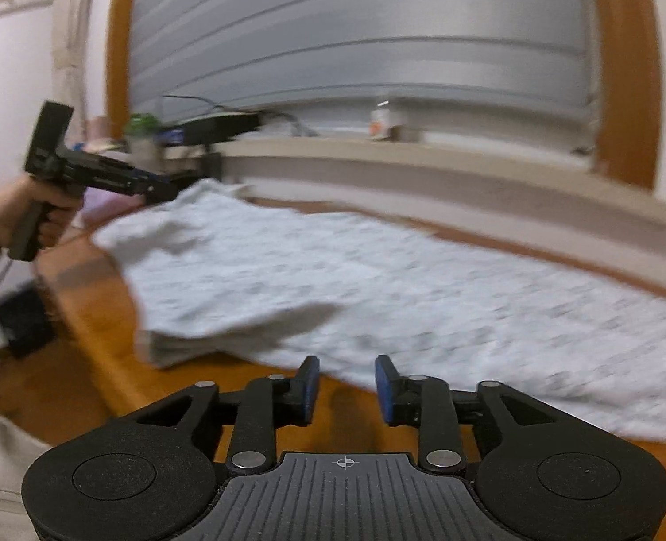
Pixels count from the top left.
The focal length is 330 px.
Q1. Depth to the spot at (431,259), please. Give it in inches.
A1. 13.0 inches.

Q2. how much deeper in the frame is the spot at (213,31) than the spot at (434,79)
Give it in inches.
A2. 7.2 inches.

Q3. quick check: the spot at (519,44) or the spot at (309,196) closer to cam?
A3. The spot at (519,44).

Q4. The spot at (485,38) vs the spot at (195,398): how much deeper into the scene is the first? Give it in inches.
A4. 11.1 inches.

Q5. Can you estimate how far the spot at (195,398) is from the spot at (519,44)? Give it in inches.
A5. 21.0 inches.

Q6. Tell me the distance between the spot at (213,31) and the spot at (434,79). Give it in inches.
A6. 22.0 inches.

